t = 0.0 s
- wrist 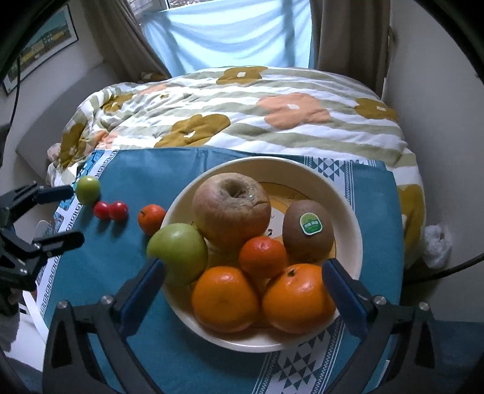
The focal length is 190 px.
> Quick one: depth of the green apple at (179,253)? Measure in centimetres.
13.3 cm
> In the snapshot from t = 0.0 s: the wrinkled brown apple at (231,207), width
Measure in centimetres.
6.7 cm
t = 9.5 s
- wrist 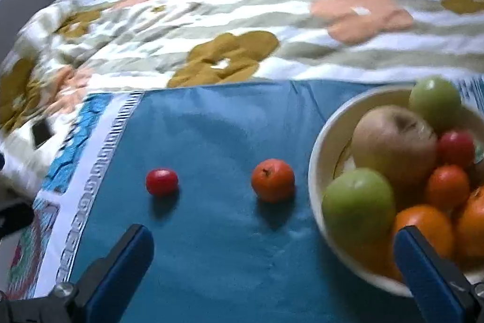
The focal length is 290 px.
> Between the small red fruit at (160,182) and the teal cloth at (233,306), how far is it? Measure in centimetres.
13.7 cm
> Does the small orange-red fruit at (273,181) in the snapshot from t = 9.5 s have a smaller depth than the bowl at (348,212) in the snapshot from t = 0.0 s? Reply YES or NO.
NO
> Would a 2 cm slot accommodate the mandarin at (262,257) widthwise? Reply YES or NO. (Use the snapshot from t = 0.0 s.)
NO
